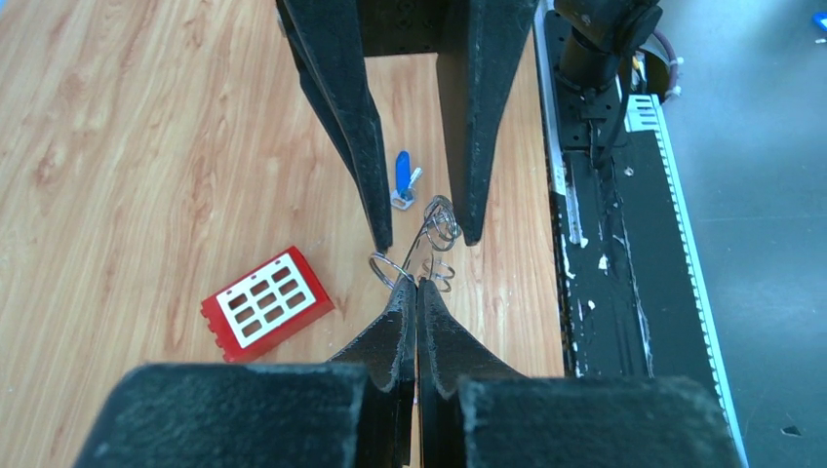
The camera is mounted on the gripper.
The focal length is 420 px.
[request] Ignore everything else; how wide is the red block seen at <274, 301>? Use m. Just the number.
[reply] 0.067
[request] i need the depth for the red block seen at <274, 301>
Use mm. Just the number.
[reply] 367
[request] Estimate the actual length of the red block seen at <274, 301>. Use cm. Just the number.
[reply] 9.7
